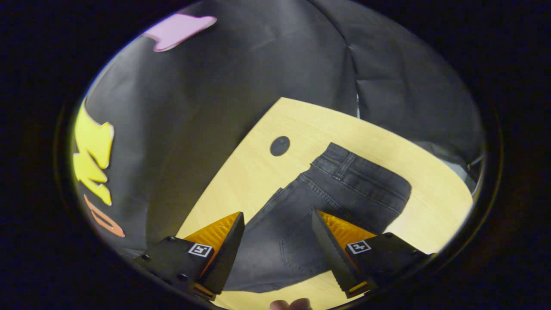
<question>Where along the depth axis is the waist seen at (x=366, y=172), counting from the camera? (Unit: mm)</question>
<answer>192 millimeters.</answer>
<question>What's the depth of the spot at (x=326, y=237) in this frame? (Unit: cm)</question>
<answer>9.1 centimeters.</answer>
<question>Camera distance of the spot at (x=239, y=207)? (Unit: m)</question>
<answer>0.326 meters.</answer>
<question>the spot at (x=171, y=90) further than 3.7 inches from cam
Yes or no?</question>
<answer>Yes.</answer>
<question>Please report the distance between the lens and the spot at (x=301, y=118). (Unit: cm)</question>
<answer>33.4 centimeters.</answer>
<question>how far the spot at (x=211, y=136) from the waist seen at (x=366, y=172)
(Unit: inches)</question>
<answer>15.9 inches.</answer>
